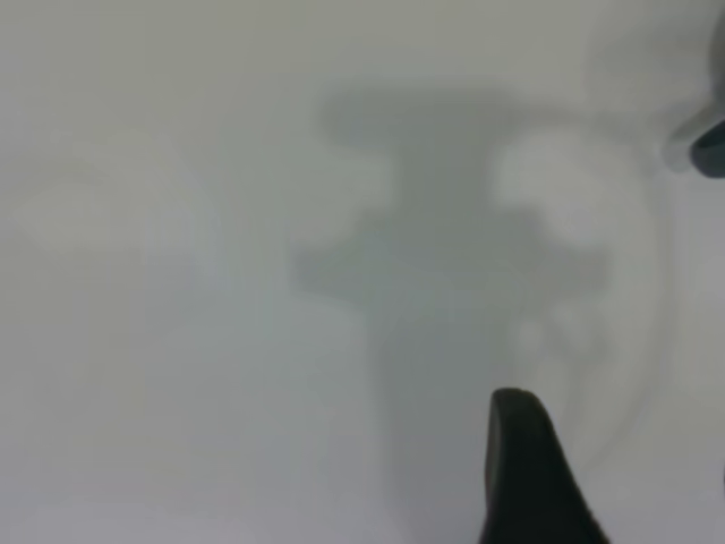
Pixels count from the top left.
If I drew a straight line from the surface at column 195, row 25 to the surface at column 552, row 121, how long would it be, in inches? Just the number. 7.6
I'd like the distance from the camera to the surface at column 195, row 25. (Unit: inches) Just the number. 14.5
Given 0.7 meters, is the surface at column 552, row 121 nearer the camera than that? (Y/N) Y.
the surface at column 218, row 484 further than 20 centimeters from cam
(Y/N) Y.
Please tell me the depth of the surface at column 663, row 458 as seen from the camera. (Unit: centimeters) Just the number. 36.9
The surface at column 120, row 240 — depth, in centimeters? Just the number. 38.8
